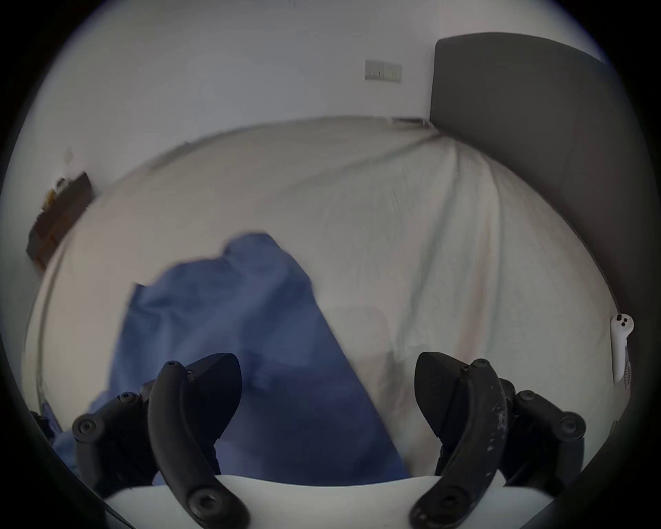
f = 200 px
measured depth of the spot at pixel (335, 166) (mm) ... 278
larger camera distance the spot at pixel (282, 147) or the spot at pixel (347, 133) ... spot at pixel (347, 133)
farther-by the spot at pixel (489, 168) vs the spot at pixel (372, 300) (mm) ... 217
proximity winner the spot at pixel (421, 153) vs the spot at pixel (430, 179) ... spot at pixel (430, 179)
